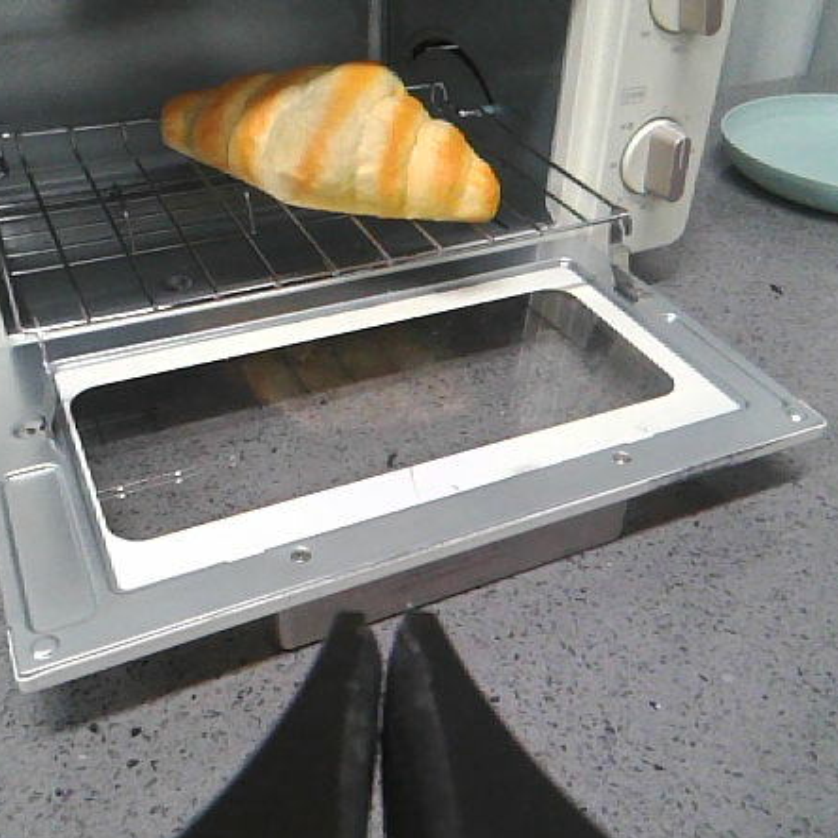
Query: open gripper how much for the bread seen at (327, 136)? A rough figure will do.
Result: about 0.06 m
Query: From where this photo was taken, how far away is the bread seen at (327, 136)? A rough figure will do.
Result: about 0.35 m
